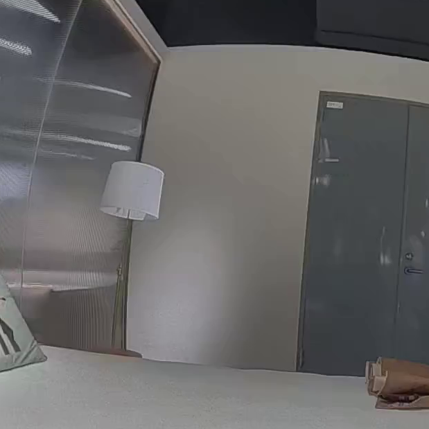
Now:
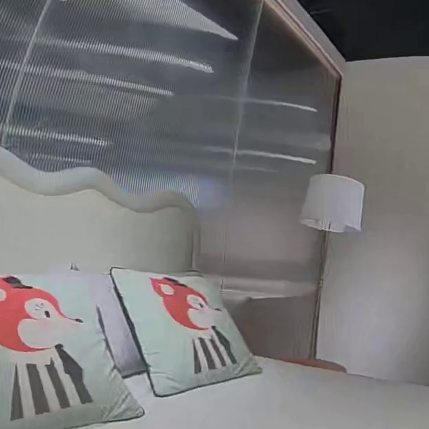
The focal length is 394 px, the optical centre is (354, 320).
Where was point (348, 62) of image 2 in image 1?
[169, 47]
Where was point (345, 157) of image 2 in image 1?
[153, 144]
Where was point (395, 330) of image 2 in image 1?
[200, 317]
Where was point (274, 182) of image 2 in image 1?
[78, 170]
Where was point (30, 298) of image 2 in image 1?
out of view
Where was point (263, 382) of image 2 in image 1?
[44, 370]
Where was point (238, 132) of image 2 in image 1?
[45, 116]
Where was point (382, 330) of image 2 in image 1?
[187, 318]
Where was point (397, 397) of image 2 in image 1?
[167, 375]
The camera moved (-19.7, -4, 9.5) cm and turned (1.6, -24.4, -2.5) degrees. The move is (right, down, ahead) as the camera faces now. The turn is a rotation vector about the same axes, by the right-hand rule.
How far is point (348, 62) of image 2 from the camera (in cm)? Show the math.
Same point in image 1: (169, 47)
Lens distortion: too large to triangulate
Estimated depth ≈ 300.6 cm
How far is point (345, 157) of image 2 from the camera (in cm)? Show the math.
Same point in image 1: (153, 144)
Lens distortion: too large to triangulate
Estimated depth ≈ 305.1 cm
